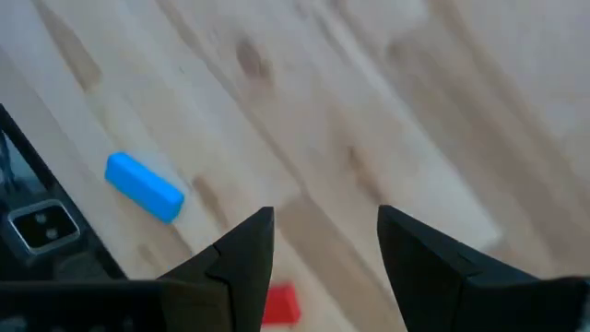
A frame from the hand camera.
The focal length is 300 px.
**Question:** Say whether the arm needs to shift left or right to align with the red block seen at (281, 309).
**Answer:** left

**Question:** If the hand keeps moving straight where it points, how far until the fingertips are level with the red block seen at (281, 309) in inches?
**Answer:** 3.6

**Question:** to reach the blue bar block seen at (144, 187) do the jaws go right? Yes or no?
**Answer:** No

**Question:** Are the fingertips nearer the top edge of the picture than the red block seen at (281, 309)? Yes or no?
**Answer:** Yes

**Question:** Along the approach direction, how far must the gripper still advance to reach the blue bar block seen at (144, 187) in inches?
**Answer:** 5.6

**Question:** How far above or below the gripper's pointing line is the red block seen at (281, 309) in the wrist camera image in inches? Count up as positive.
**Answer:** -5.5

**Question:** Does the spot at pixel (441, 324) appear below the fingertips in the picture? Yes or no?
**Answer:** Yes

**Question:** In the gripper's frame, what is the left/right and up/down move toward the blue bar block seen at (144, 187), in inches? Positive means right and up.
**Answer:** [-5.9, -2.1]

